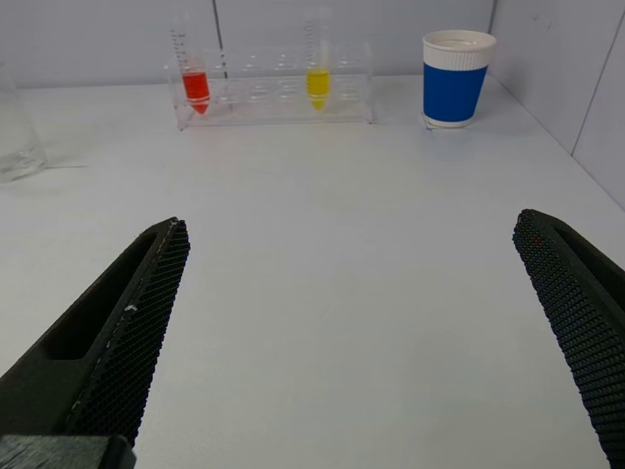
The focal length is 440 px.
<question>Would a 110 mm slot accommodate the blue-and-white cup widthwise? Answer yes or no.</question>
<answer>Yes</answer>
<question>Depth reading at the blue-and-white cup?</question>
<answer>443 mm</answer>
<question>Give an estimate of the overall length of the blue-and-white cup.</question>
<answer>108 mm</answer>
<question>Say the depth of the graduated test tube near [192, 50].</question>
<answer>549 mm</answer>
